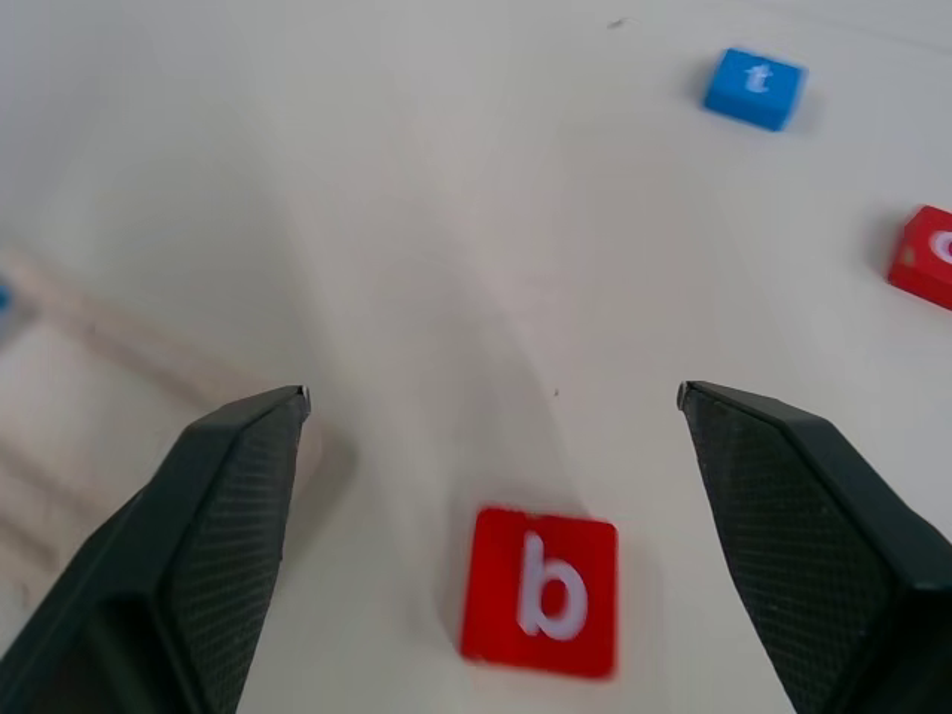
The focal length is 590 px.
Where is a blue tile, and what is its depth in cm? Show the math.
Position in the image: (757, 87)
Edges: (711, 74), (796, 103)
Span in pixels = sqrt((796 - 711)^2 + (103 - 74)^2) = 90 px
Physical span: about 3.1 cm
Distance from the camera = focal length * physical span / span in pixels = 590 * 3.1 / 90 = 20.3 cm
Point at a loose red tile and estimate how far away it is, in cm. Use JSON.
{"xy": [543, 589], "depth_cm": 12.5}
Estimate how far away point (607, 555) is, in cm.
12.8
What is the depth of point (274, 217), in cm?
18.9
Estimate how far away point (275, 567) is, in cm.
8.7
